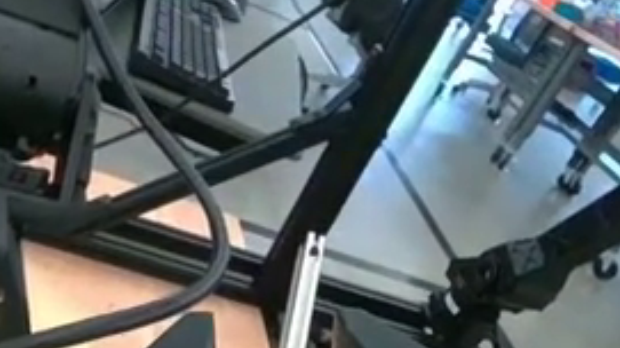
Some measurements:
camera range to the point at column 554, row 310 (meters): 3.43
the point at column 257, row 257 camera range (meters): 0.82
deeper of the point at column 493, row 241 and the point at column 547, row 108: point at column 547, row 108
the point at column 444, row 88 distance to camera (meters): 5.66
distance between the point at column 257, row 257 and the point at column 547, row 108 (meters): 4.47
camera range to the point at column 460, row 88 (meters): 5.70
